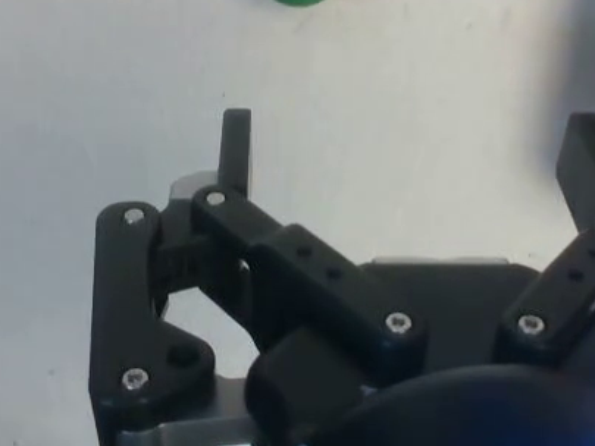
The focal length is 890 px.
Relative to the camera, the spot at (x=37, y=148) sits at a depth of 0.481m.
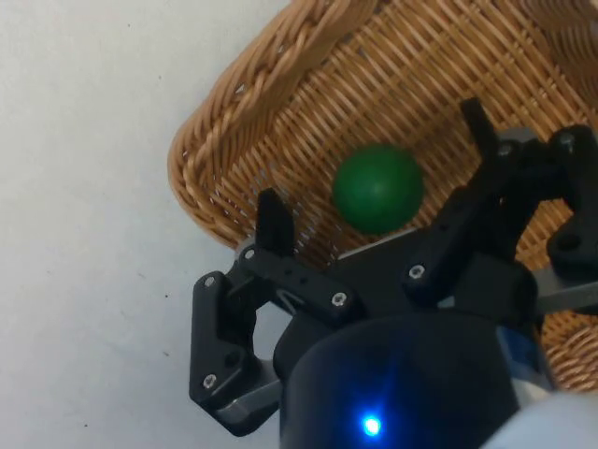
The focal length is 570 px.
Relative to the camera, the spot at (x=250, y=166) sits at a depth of 0.278m.
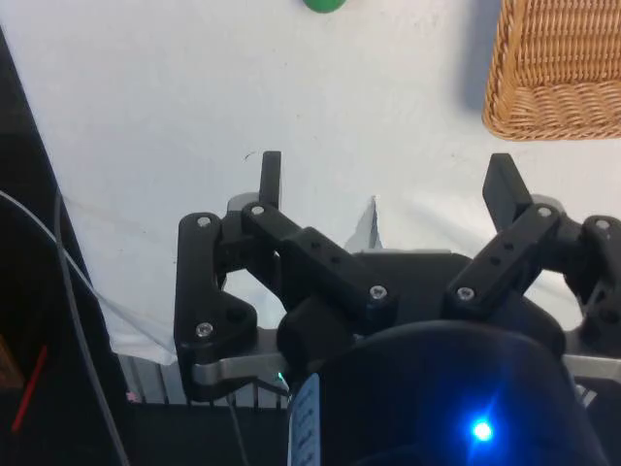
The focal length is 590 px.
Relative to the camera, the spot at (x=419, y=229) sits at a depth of 0.728m.
